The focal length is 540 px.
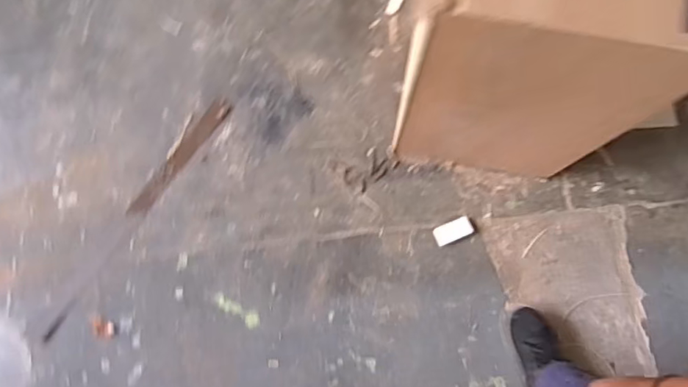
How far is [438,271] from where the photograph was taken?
1.283 metres

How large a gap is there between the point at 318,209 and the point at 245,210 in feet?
0.579

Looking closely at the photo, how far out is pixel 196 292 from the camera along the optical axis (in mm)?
1283

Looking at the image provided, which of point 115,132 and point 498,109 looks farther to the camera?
point 115,132

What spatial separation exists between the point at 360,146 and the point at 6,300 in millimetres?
916

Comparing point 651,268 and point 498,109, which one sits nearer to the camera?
point 498,109

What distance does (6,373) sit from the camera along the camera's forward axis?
125.4 cm

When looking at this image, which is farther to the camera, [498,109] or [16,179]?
[16,179]

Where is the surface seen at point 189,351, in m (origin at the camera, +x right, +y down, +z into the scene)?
(-0.359, 0.366, 1.257)

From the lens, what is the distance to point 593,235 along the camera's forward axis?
4.255ft

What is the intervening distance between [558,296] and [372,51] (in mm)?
753

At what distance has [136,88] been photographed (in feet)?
4.506

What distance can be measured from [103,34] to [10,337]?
0.774 metres

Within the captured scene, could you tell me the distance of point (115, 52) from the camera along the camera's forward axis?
138.9 centimetres

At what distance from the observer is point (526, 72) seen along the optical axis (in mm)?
817

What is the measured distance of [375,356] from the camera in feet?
4.102

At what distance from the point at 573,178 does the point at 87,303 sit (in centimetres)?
119.4

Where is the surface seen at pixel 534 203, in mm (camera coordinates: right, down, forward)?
(459, 24, 1305)

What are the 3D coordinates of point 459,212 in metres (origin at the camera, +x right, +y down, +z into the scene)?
(0.279, 0.047, 1.307)

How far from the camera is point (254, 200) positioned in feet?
4.307

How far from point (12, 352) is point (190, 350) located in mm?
414
